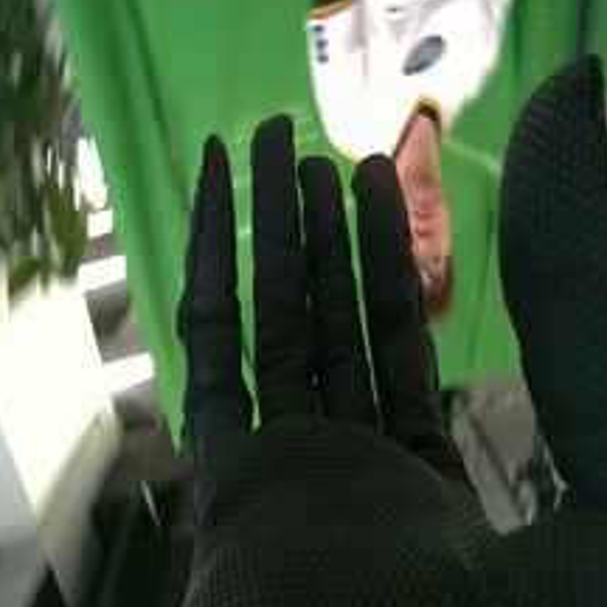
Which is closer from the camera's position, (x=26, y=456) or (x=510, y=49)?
(x=510, y=49)

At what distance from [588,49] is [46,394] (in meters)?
3.646

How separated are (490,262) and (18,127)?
2.828 metres

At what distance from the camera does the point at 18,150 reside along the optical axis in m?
2.124

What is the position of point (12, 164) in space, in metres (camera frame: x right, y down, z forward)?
(-1.930, -0.520, 2.124)

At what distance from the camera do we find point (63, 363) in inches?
112.45

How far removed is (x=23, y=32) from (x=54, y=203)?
65.1cm

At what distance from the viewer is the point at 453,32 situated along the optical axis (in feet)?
2.280

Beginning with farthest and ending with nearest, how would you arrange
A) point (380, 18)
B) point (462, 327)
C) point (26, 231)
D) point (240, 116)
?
1. point (26, 231)
2. point (462, 327)
3. point (240, 116)
4. point (380, 18)

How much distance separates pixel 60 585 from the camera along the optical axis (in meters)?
2.768

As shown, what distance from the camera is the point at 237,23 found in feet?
3.001

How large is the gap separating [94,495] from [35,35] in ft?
7.637

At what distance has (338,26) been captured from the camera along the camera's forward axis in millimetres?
713

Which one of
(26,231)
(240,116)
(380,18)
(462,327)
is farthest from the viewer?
(26,231)

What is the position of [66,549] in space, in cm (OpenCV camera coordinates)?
(-210.0, 122.5, 283.5)

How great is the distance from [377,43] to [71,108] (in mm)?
2592

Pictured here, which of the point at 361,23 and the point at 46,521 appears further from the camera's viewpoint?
the point at 46,521

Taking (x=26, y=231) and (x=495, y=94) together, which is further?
(x=26, y=231)

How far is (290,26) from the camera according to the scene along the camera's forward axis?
0.922m

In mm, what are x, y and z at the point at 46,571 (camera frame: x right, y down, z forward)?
(-2150, 1264, 2689)

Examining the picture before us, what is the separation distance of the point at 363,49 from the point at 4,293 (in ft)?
9.465

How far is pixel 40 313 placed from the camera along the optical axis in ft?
8.688

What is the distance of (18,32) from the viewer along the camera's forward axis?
2.036 m
